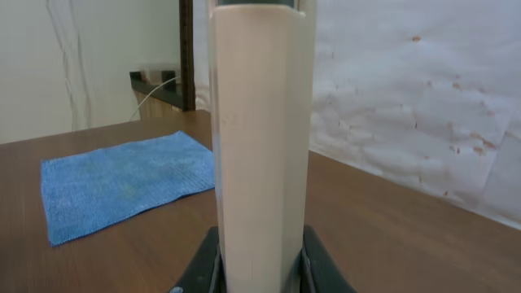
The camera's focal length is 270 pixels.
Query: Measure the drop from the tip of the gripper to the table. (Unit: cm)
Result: 17.8 centimetres
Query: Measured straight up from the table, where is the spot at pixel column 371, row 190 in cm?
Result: 0.0 centimetres
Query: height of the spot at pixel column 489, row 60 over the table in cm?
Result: 21.9 centimetres
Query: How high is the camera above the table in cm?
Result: 24.5 centimetres
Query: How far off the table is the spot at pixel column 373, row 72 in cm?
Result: 18.7 centimetres
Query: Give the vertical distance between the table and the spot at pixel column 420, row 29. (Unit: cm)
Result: 25.9 centimetres
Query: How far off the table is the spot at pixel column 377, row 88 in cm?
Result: 16.0 centimetres
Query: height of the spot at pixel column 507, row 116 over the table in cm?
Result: 14.8 centimetres
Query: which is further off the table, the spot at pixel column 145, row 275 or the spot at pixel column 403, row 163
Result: The spot at pixel column 403, row 163
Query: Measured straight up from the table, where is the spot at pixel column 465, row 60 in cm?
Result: 21.8 centimetres
